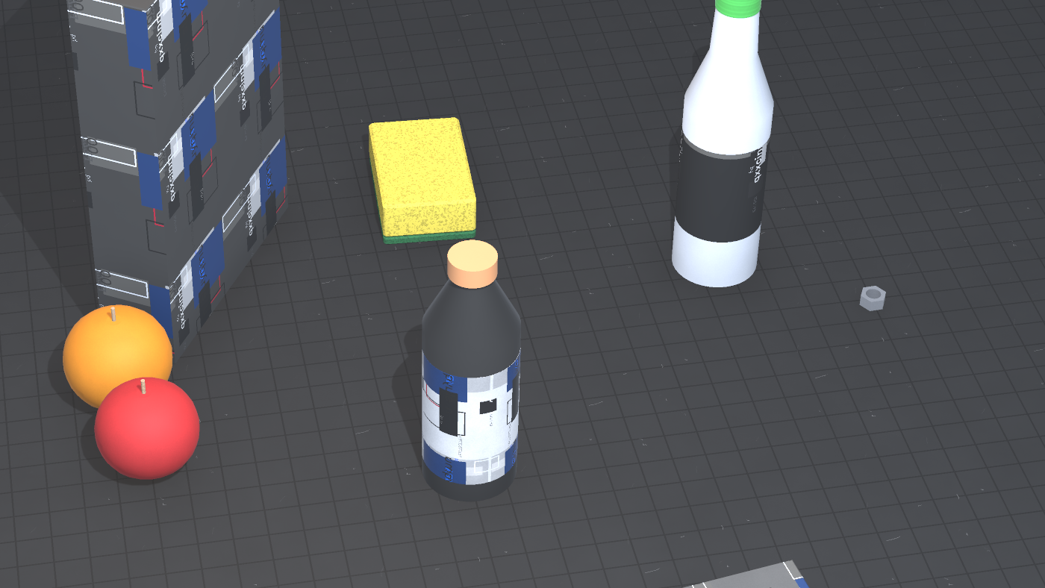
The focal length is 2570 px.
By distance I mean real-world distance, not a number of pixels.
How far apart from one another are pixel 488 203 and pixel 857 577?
17.07 inches

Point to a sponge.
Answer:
(422, 180)

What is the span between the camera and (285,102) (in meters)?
1.946

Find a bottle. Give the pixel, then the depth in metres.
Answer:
[724,154], 1.716 metres

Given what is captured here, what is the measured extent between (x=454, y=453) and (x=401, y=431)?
82mm

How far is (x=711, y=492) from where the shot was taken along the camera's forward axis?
5.354 ft

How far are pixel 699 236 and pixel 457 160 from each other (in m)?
0.191

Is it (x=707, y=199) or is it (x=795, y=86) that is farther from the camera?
(x=795, y=86)

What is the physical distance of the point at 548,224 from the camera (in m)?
1.839

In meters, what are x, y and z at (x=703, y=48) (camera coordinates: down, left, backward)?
(-0.193, -0.142, -2.016)

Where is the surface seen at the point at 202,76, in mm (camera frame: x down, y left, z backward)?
(-139, 204, -1639)

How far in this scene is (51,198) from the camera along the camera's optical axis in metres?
1.848

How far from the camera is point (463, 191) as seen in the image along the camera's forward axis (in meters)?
1.810

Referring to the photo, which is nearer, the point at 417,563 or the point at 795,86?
the point at 417,563

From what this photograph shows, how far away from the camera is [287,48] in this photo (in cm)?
200.1

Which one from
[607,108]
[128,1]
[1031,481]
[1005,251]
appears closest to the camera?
[128,1]

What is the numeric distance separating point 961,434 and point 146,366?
1.739 feet

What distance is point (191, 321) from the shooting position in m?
1.722

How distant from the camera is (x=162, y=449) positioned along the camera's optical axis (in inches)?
62.72
